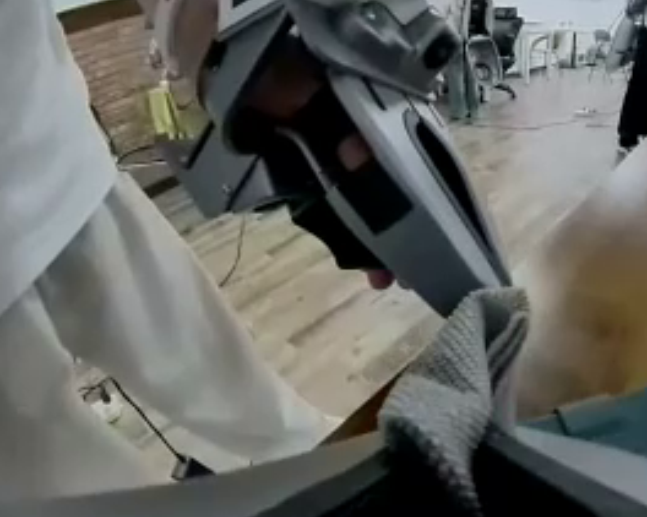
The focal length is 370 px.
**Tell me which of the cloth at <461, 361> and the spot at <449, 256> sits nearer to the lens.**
cloth at <461, 361>

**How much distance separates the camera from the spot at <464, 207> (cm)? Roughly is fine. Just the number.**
15

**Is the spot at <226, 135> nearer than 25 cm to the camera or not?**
Yes

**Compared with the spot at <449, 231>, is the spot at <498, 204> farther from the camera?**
Yes

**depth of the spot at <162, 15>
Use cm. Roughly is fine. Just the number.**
18

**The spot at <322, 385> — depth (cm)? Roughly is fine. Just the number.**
113

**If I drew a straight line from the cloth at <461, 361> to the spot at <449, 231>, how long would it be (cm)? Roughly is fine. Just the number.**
5

